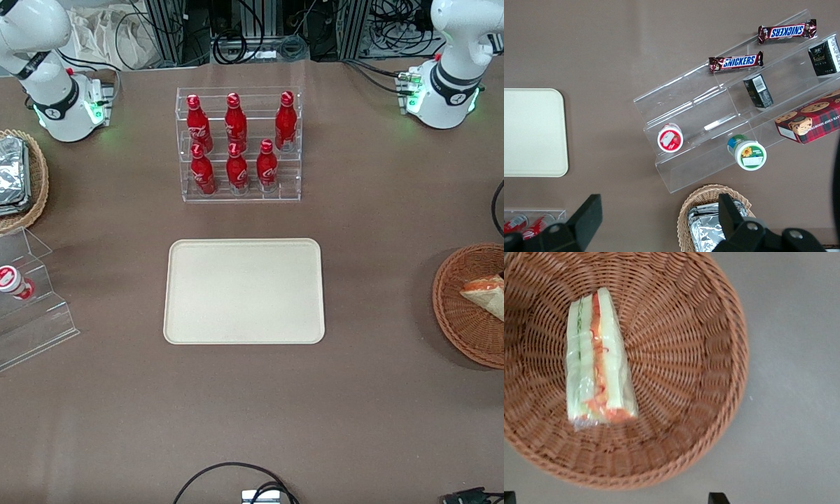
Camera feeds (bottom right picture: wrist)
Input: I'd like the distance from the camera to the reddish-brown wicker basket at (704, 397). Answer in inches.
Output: That's 14.8 inches.
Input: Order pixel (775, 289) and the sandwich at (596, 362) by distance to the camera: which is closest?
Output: It looks like the sandwich at (596, 362) is nearer.
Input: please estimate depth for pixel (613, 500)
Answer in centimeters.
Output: I'd estimate 42.0 centimeters.
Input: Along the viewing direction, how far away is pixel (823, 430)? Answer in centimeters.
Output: Roughly 41.6 centimeters from the viewpoint.
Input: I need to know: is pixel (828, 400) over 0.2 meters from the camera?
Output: yes
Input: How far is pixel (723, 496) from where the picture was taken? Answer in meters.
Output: Roughly 0.140 meters.
